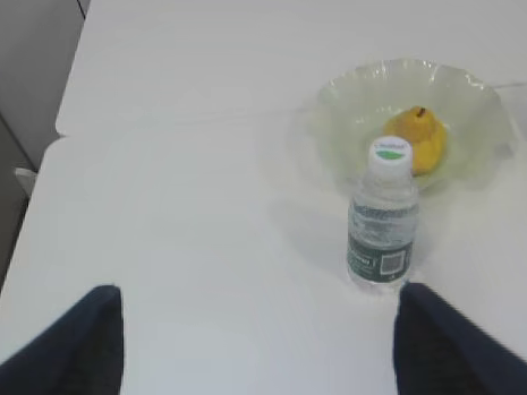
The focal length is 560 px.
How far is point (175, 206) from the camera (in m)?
0.645
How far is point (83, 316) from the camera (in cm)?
10.1
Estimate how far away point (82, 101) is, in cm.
80.2
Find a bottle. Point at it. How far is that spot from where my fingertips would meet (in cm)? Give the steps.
Where the fingertips would meet: pixel (257, 325), depth ≈ 12.0 cm
Bottle: pixel (384, 204), depth ≈ 44.1 cm
Forward = object depth − fingertip depth = 44.1 − 12.0 = 32.1 cm
Right of the fingertips ≈ 10.6 cm
Down from the fingertips ≈ -1.1 cm
Total distance = √(forward² + right² + down²) = √(32.1² + 10.6² + (-1.1)²) = 33.8 cm
